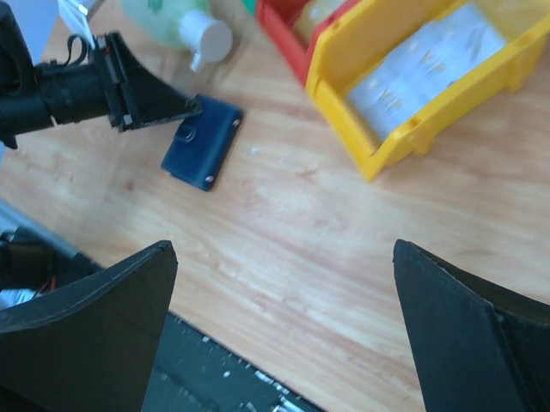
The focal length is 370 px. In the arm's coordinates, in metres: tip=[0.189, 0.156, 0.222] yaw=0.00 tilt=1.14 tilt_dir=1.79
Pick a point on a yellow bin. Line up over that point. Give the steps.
Yellow bin: at (377, 25)
Where the gripper would land: (380, 267)
Gap right in the picture ≈ 0.022 m
Gap up in the picture ≈ 0.207 m
Picture right, in the arm's axes = (cos(yaw), sin(yaw)) = (cos(0.00), sin(0.00)) = (1.000, 0.000)
Picture up, in the arm's axes = (-sin(yaw), cos(yaw)) = (0.000, 1.000)
Move = gap right × picture right + gap up × picture up = 0.022 × (1.000, 0.000) + 0.207 × (0.000, 1.000) = (0.022, 0.207) m
Goal = tip + move = (0.189, 0.156) + (0.022, 0.207) = (0.211, 0.363) m
Length of the move = √(0.022² + 0.207²) = 0.208 m
Lined up already (within 0.02 m)? 0.208 ≥ 0.02, so no
